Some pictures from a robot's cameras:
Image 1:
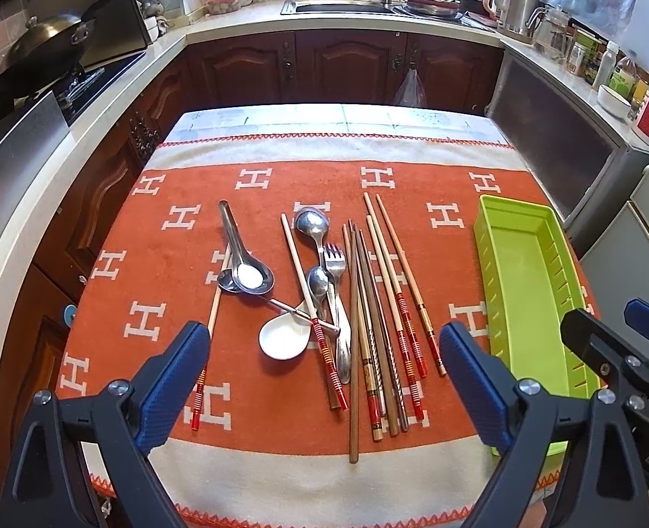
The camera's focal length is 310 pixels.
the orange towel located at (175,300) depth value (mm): 309
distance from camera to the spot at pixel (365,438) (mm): 236
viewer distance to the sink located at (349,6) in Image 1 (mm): 885
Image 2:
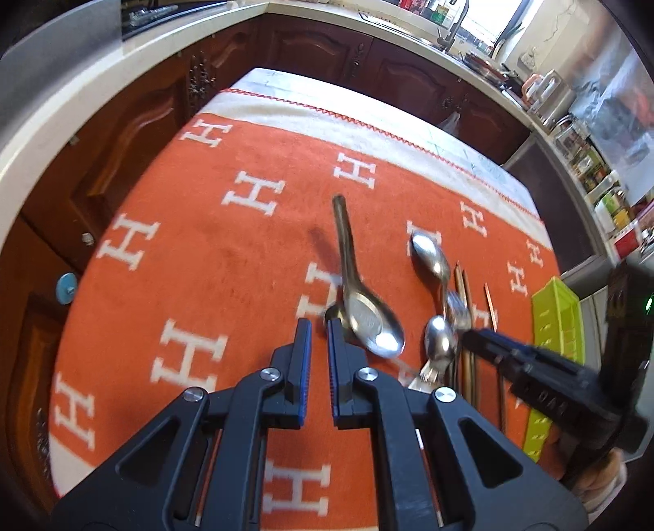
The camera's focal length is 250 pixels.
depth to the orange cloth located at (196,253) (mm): 176
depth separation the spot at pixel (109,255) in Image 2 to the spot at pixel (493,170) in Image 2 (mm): 267
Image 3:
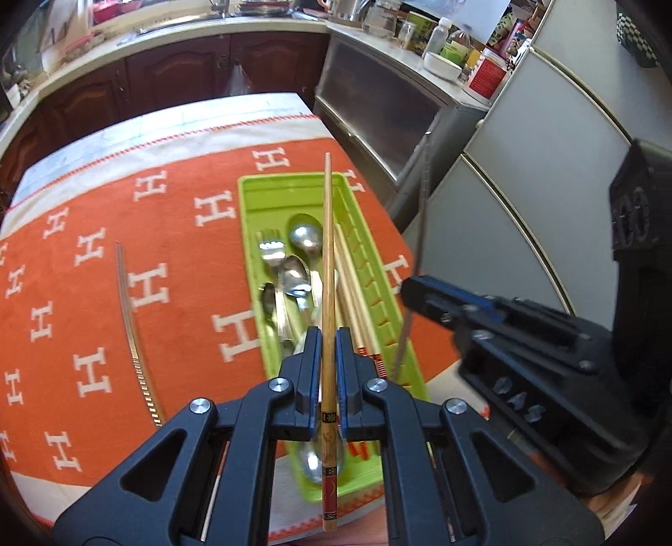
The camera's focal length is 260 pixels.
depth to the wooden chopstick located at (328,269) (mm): 142
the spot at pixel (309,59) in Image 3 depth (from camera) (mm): 791
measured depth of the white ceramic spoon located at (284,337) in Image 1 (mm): 274
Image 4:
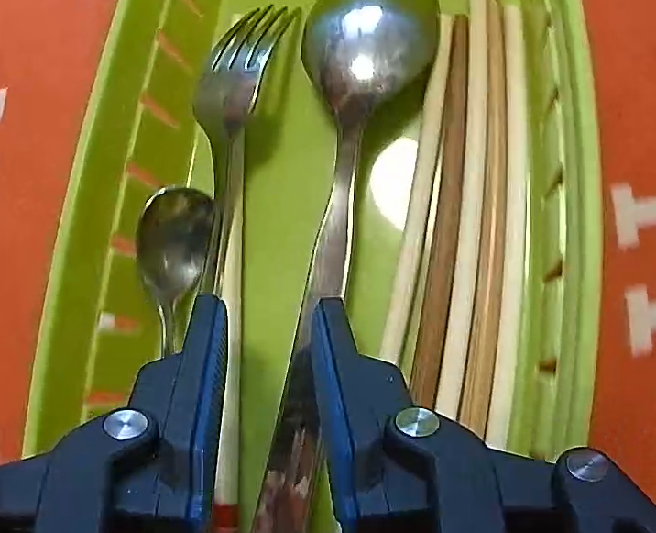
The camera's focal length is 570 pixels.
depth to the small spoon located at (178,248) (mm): 149
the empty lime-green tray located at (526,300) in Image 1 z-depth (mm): 304
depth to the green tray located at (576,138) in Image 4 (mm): 106
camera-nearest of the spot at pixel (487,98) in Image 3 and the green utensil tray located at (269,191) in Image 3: green utensil tray located at (269,191) in Image 3
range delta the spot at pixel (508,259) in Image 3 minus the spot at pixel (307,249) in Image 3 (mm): 231
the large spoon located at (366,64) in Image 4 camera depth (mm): 149
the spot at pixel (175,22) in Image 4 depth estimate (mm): 154
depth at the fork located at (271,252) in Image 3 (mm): 247
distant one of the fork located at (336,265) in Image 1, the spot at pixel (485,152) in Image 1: spot at pixel (485,152) in Image 1
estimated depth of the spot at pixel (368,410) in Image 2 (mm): 66
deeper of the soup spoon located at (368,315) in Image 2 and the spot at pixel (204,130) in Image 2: spot at pixel (204,130) in Image 2
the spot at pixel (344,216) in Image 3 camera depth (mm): 290
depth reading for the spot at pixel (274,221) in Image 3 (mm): 287
